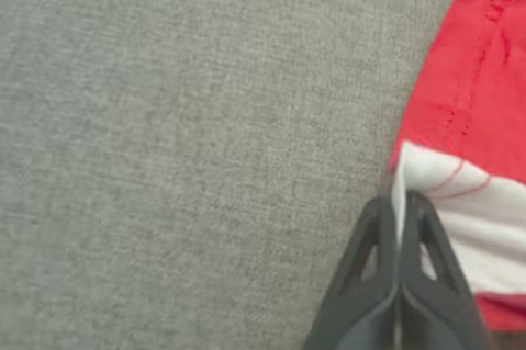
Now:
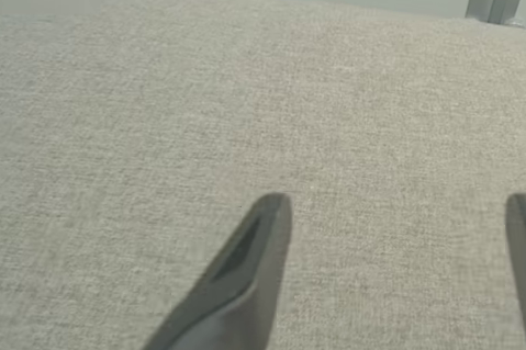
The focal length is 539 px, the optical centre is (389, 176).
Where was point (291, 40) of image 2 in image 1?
out of view
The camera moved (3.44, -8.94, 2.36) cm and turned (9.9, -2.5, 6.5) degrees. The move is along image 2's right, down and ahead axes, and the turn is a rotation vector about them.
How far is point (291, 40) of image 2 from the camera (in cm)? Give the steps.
Match in image 1: out of view, so can't triangulate
Depth ≈ 32.4 cm
